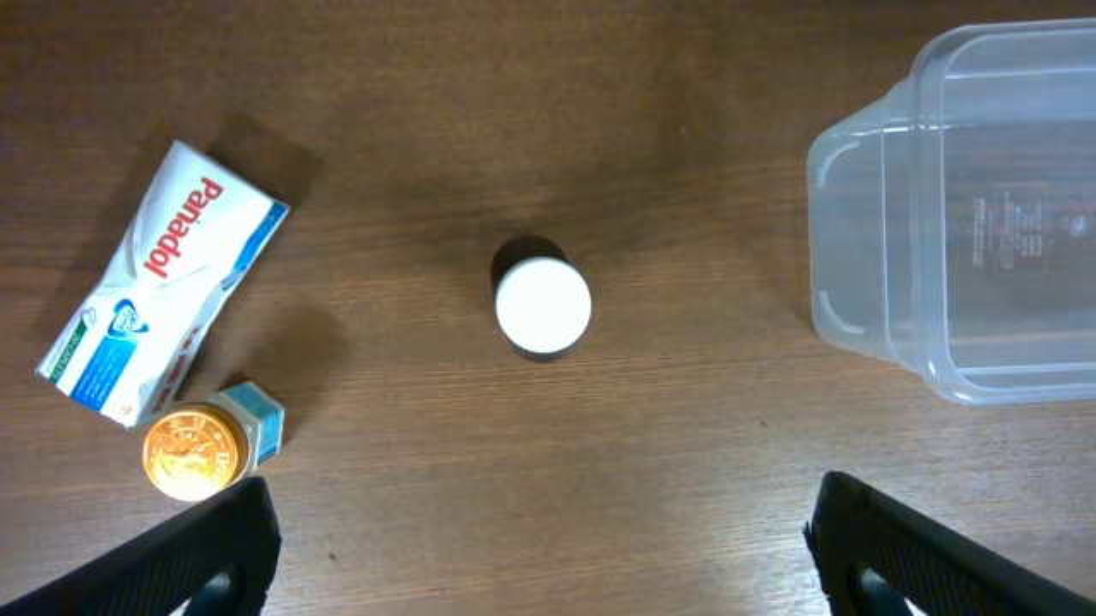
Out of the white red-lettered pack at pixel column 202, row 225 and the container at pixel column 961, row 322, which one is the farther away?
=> container
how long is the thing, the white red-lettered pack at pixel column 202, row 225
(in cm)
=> 12.0
